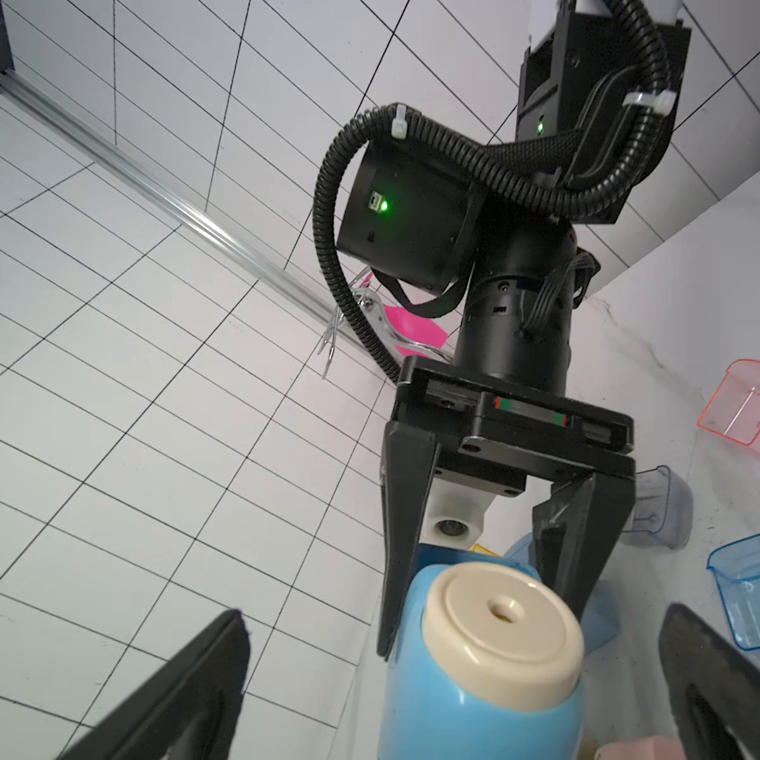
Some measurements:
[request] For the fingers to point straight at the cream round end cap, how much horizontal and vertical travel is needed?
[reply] right 1.6 cm, down 1.2 cm
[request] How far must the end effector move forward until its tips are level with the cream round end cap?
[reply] 0.6 cm
